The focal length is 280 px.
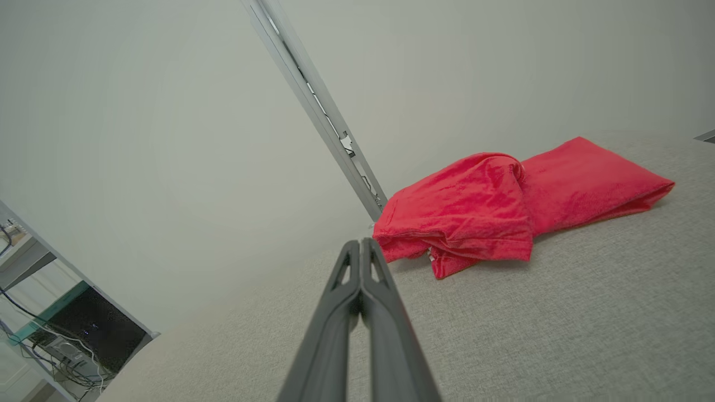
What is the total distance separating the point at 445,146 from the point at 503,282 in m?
0.542

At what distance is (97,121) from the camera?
2.264ft

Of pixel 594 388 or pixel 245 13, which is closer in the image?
pixel 594 388

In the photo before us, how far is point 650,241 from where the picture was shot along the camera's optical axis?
20.3 cm

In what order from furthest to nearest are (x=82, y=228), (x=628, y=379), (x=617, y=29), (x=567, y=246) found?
(x=82, y=228), (x=617, y=29), (x=567, y=246), (x=628, y=379)

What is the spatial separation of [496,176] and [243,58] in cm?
62.8

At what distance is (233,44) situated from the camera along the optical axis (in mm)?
614

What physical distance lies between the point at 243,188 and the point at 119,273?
58.0 centimetres

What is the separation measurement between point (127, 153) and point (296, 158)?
0.464m

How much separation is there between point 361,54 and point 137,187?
0.716 meters

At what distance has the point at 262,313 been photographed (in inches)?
16.67

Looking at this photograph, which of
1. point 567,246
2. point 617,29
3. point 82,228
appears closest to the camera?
point 567,246

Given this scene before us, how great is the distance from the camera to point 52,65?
62.5cm

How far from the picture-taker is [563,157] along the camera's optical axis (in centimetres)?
32.2

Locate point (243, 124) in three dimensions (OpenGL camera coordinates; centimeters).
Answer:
(-28.5, 25.1, -69.4)

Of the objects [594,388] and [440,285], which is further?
[440,285]

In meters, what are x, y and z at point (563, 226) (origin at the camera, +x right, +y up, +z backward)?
(0.193, -0.003, -0.250)

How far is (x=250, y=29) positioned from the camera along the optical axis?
1.975ft

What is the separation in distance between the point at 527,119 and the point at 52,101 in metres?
1.206

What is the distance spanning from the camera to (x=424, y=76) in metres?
0.635

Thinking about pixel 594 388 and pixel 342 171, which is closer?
pixel 594 388

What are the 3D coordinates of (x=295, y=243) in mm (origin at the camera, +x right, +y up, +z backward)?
(-186, -60, -847)

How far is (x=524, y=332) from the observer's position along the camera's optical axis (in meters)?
0.199
